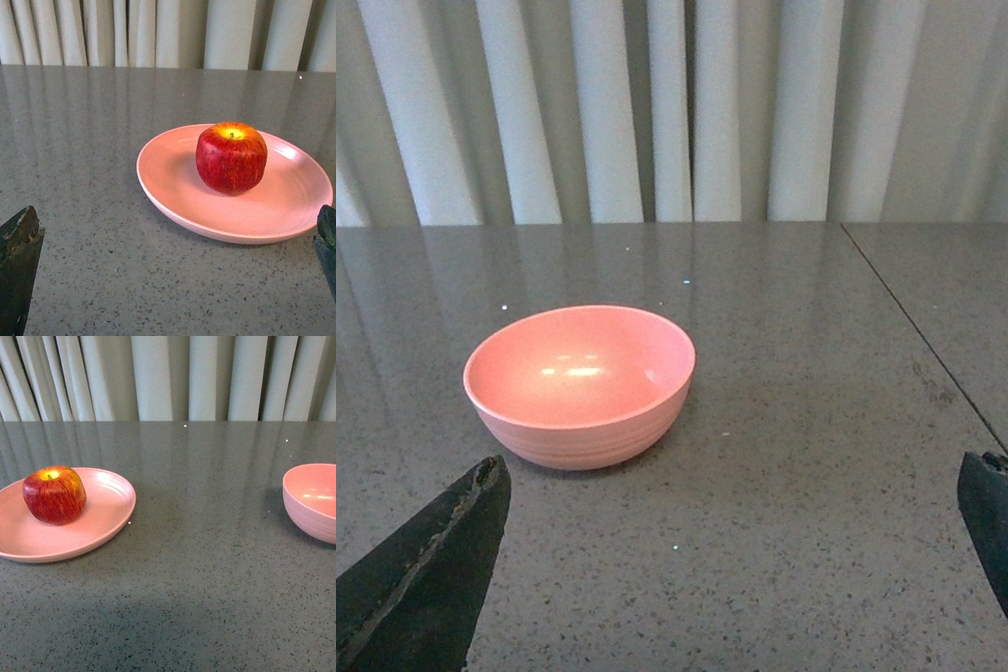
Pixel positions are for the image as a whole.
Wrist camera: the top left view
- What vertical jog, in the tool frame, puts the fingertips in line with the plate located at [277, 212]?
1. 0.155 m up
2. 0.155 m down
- 2
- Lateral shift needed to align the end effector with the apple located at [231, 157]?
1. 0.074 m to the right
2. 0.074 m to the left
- 1
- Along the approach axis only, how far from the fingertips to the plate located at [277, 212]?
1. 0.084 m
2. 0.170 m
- 2
